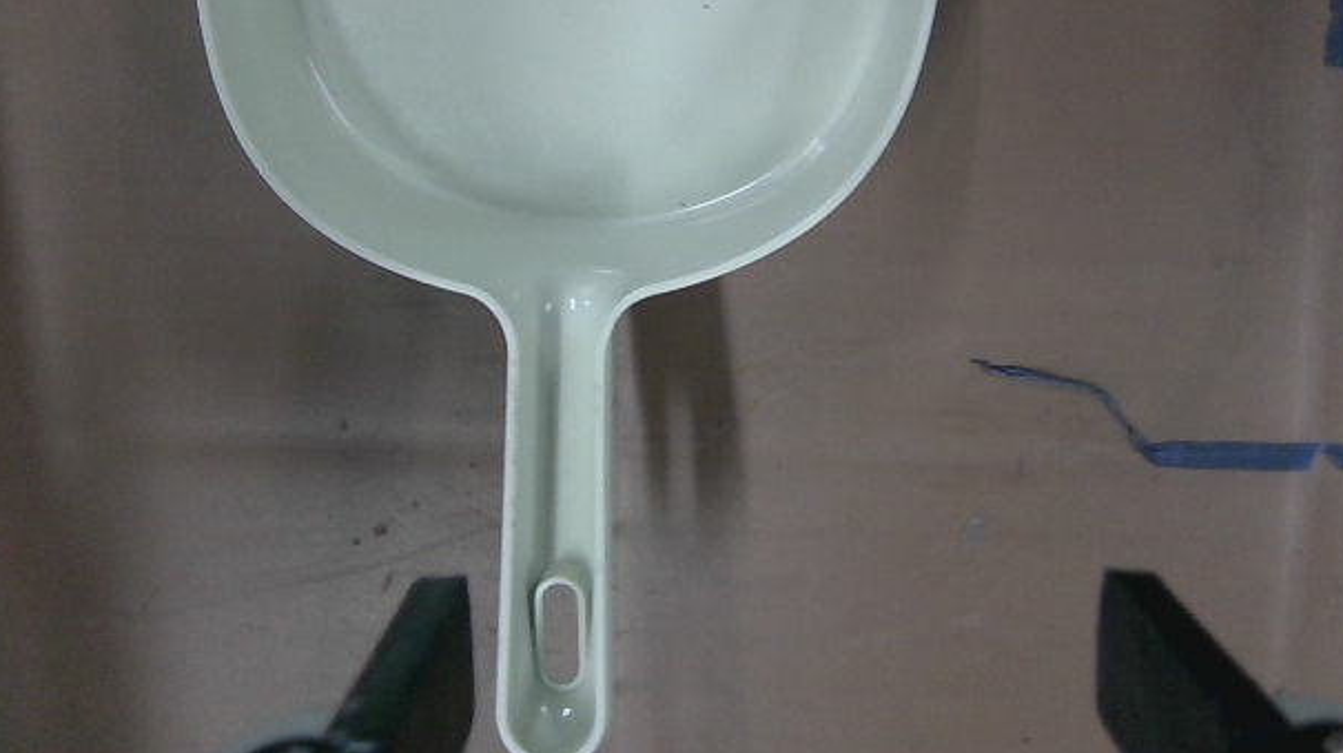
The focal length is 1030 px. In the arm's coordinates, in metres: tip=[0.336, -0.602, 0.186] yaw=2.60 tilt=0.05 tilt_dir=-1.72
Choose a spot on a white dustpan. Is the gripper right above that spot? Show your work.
White dustpan: pixel (564, 32)
Spot straight below the gripper: (753, 355)
Offset right in the image ≈ -0.062 m
Offset up in the image ≈ 0.113 m
Image right, in the arm's axes = (cos(yaw), sin(yaw)) = (cos(2.60), sin(2.60)) = (-0.857, 0.516)
Image up, in the arm's axes = (-sin(yaw), cos(yaw)) = (-0.516, -0.857)
Move = offset right × image right + offset up × image up = -0.062 × (-0.857, 0.516) + 0.113 × (-0.516, -0.857) = (-0.005, -0.129) m
Target = tip + move = (0.336, -0.602) + (-0.005, -0.129) = (0.331, -0.731) m
Distance to move = √((-0.005)² + (-0.129)²) = 0.129 m
Lined up (within 0.02 m)? 0.129 ≥ 0.02, so no
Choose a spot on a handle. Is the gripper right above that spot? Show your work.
Handle: pixel (555, 667)
Spot straight below the gripper: (753, 355)
Offset right in the image ≈ -0.059 m
Offset up in the image ≈ -0.074 m
Image right, in the arm's axes = (cos(yaw), sin(yaw)) = (cos(2.60), sin(2.60)) = (-0.857, 0.516)
Image up, in the arm's axes = (-sin(yaw), cos(yaw)) = (-0.516, -0.857)
Move = offset right × image right + offset up × image up = -0.059 × (-0.857, 0.516) + (-0.074) × (-0.516, -0.857) = (0.089, 0.033) m
Target = tip + move = (0.336, -0.602) + (0.089, 0.033) = (0.425, -0.569) m
Distance to move = √(0.089² + 0.033²) = 0.095 m
Lined up (within 0.02 m)? 0.095 ≥ 0.02, so no
